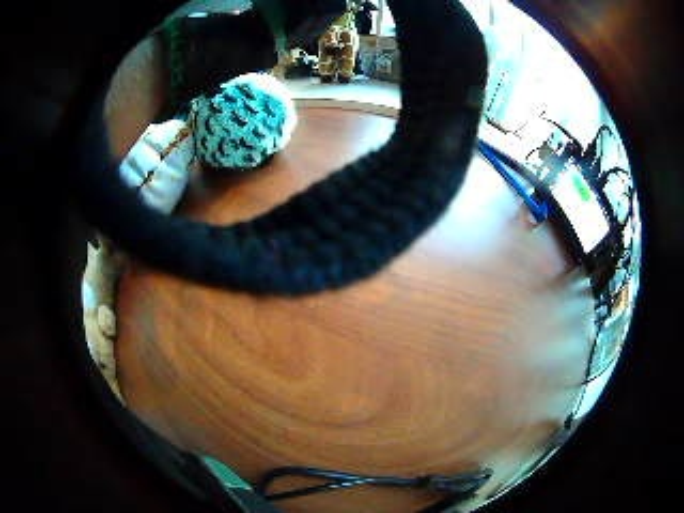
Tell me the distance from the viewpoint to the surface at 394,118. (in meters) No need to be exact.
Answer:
0.19 meters
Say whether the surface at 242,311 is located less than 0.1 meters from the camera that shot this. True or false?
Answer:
true
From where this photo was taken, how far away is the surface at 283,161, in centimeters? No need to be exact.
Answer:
13 centimeters
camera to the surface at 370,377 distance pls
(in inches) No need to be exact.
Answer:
2 inches
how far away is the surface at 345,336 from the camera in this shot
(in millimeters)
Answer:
65 millimeters
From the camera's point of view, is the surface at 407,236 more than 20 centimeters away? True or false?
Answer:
false
